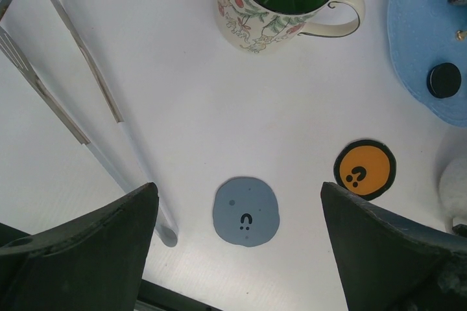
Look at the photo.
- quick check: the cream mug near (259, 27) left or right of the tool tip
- Looks like right.
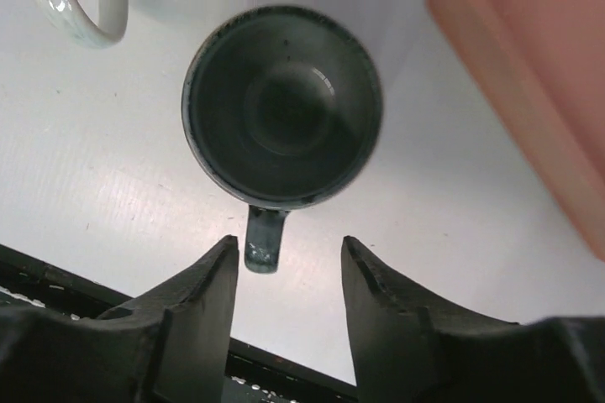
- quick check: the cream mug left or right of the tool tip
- Looks like left.
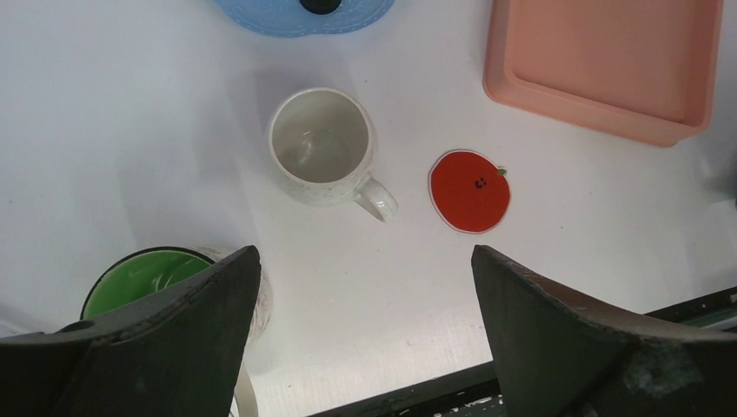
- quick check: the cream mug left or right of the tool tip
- Looks like left.
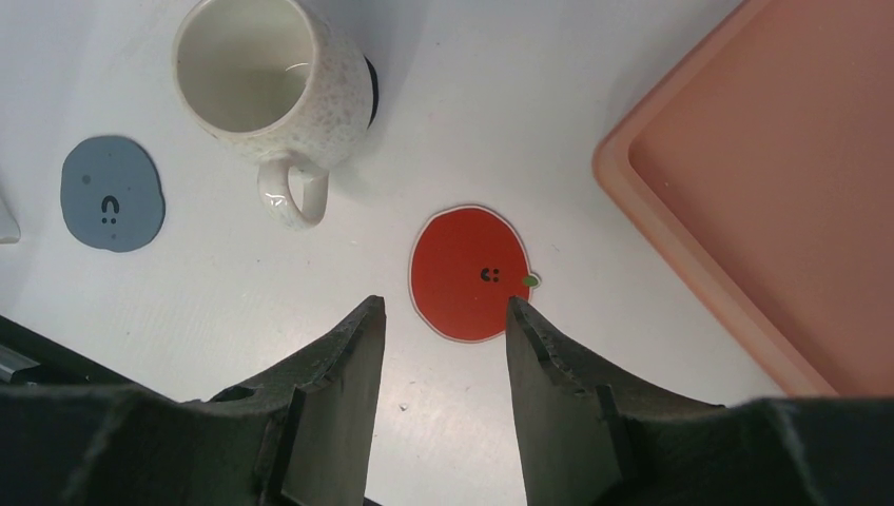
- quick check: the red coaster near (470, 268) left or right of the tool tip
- Looks like right.
